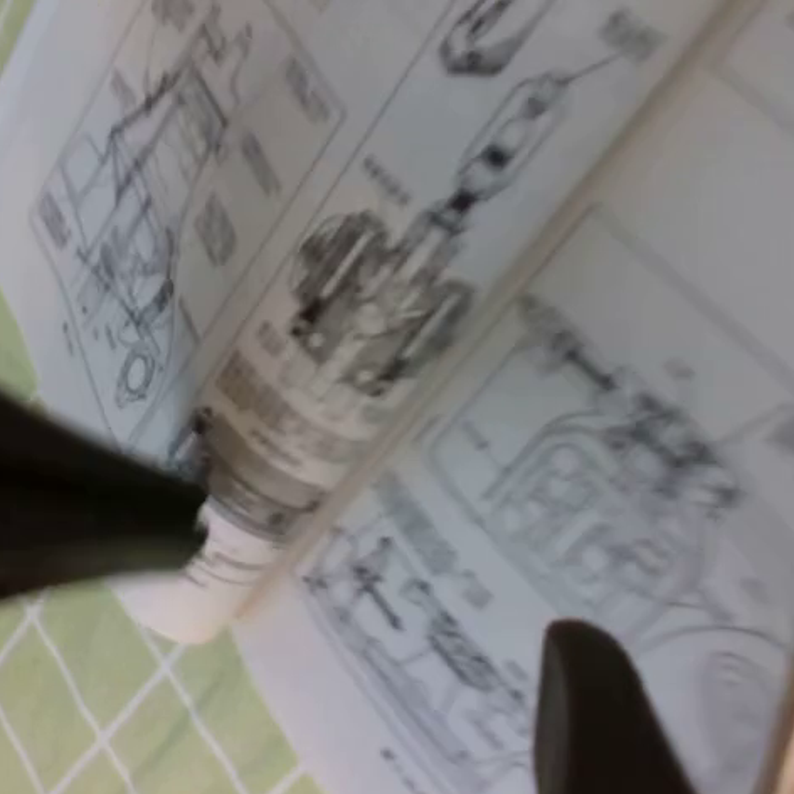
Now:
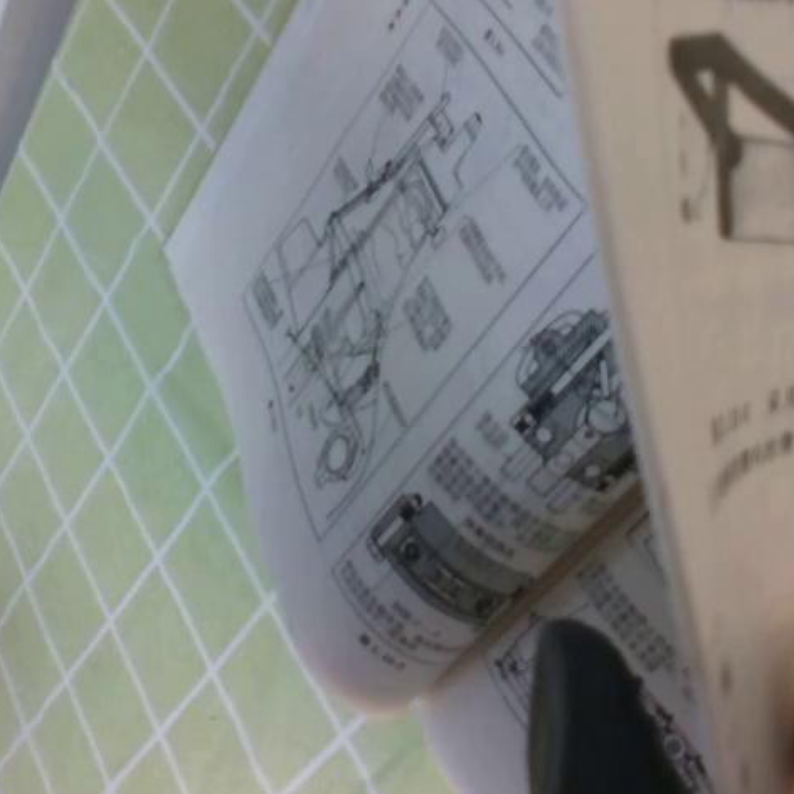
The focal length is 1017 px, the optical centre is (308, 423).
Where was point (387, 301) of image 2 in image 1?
[177, 218]
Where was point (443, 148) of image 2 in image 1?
[217, 61]
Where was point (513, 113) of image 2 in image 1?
[281, 21]
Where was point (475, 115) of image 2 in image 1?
[245, 27]
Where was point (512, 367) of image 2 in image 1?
[286, 275]
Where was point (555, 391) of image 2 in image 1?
[323, 295]
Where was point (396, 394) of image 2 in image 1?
[189, 310]
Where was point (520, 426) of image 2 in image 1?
[295, 332]
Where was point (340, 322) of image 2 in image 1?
[130, 239]
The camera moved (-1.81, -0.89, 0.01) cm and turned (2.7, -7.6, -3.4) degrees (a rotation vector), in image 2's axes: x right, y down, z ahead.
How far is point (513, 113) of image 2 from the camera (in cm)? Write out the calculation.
Match in image 1: (281, 21)
Lens distortion: small
Corrected for the turn = (281, 21) rotated by (-2.7, 7.6, 3.4) degrees = (438, 76)
Disparity in x = 438 - 513 = -75 px
Pixels from centre = 438 - 308 = 130 px
Depth = (focal length × move right - pixels from centre × move ahead) / disparity = (1017 × (-1.81) - 130 × 0.01) / (-75) = (-1840.77 - 1.3) / (-75) = -1842.07 / (-75) = 24.6 cm
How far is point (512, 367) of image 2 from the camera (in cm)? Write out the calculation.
Match in image 1: (286, 275)
Lens distortion: small
Corrected for the turn = (286, 275) rotated by (-2.7, 7.6, 3.4) degrees = (428, 326)
Disparity in x = 428 - 512 = -84 px
Pixels from centre = 428 - 308 = 120 px
Depth = (focal length × move right - pixels from centre × move ahead) / disparity = (1017 × (-1.81) - 120 × 0.01) / (-84) = (-1840.77 - 1.2) / (-84) = -1841.97 / (-84) = 21.9 cm
